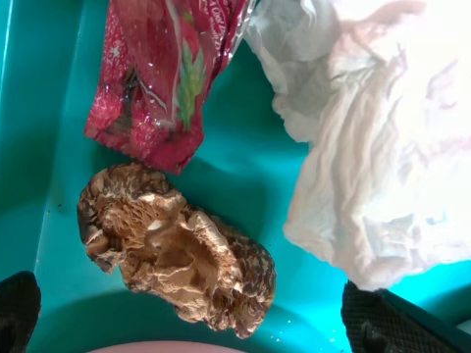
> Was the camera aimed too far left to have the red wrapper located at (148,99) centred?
No
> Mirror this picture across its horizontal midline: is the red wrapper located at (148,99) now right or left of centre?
Left
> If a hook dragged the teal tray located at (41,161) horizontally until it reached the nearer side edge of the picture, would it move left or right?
Left
